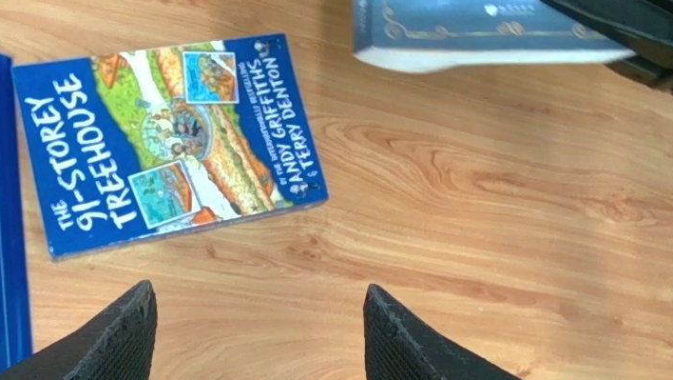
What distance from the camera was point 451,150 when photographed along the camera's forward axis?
1.760 feet

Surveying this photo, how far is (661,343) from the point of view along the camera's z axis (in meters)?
0.556

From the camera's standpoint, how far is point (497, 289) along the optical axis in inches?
20.13

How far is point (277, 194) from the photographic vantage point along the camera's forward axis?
0.438 metres

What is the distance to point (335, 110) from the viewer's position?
50.6 centimetres

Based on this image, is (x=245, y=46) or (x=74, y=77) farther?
(x=245, y=46)

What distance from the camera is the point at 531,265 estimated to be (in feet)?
1.741

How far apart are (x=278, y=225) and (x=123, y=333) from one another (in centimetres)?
35.0

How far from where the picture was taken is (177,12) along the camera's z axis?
1.574 ft

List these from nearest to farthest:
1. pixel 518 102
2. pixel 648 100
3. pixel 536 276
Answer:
pixel 536 276, pixel 518 102, pixel 648 100

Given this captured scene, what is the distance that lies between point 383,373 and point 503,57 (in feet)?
0.878

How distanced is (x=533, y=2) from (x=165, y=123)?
24.1 centimetres

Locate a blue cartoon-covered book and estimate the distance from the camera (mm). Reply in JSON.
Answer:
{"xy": [166, 144], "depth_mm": 418}

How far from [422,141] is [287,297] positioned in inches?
7.07

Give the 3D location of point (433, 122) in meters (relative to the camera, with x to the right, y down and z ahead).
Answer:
(0.080, -0.056, 0.538)

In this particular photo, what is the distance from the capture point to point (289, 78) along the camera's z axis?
466mm

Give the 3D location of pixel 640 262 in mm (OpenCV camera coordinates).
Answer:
(265, 65, 575)

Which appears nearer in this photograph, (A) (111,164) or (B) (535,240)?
(A) (111,164)
